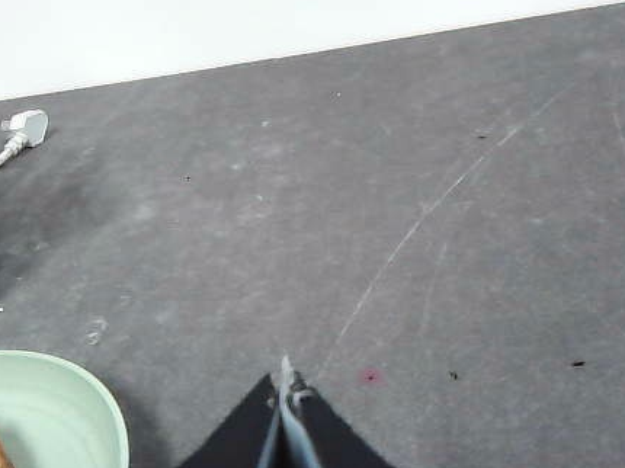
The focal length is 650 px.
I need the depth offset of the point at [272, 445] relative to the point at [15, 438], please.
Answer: -7.6 in
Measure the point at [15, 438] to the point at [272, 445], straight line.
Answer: 9.5 in
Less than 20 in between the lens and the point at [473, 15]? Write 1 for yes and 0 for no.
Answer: 0
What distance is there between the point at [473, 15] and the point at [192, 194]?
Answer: 16.8 in
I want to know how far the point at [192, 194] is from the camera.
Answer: 19.7 in
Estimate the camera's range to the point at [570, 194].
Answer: 16.4 in
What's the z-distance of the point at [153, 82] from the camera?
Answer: 30.7 in
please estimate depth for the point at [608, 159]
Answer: 17.6 in
